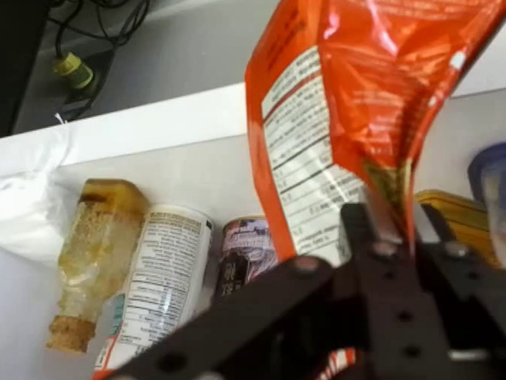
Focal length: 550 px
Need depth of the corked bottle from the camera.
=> ~37.7 cm.
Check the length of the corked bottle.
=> ~11.9 cm.
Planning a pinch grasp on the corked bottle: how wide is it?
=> ~4.8 cm.
